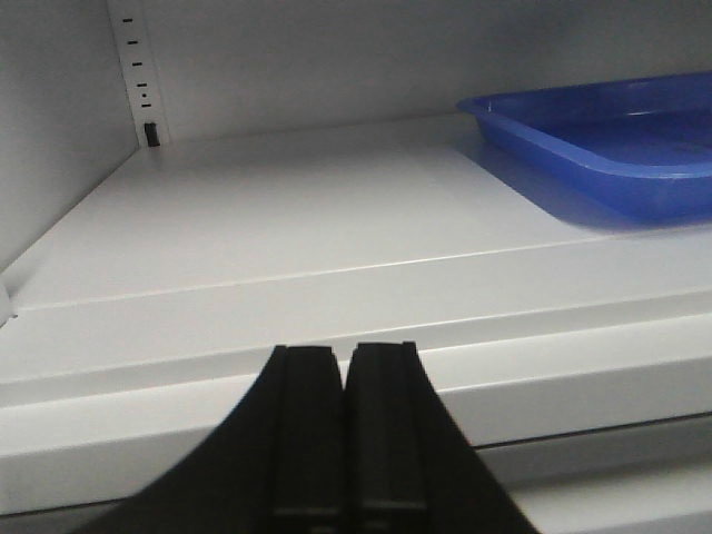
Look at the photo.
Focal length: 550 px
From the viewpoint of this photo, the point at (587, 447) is 19.4 cm away.
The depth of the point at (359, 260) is 26.0 cm.
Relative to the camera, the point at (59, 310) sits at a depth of 23.9 cm.
